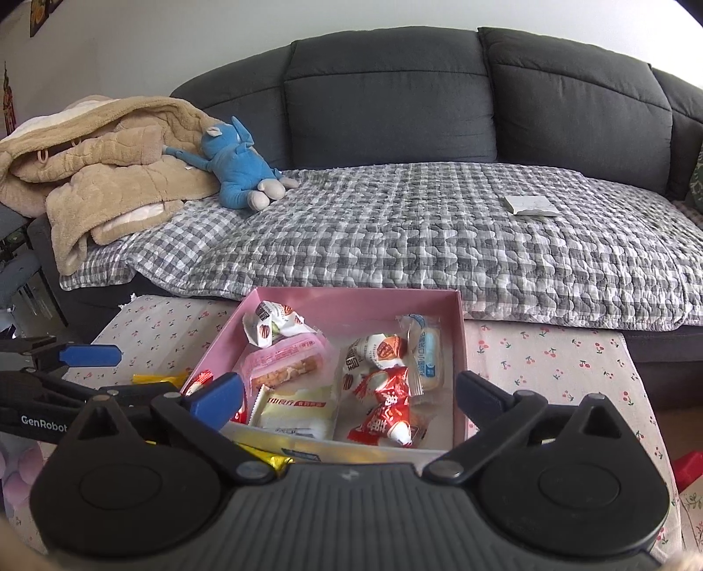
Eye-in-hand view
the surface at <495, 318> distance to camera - 35.4 cm
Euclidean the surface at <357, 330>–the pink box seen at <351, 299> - 3.7 cm
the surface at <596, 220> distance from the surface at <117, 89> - 194.3 cm
